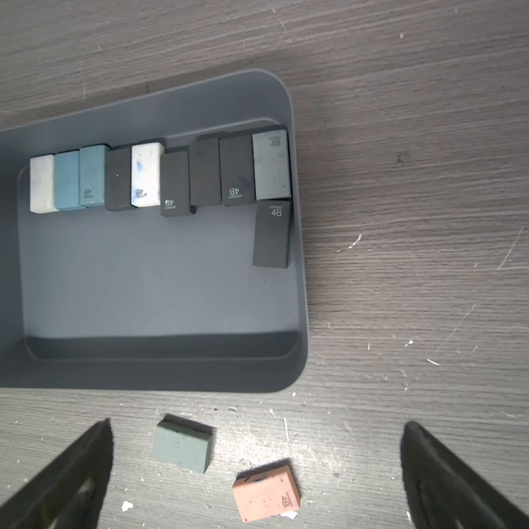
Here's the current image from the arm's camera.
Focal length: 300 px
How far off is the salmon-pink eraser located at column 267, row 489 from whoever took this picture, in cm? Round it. 21 cm, roughly.
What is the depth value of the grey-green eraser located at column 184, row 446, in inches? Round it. Around 9 in.
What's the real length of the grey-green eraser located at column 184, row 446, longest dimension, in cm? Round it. My estimate is 5 cm.
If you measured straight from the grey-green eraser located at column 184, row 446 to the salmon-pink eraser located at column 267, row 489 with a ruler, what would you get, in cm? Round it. The distance is about 7 cm.
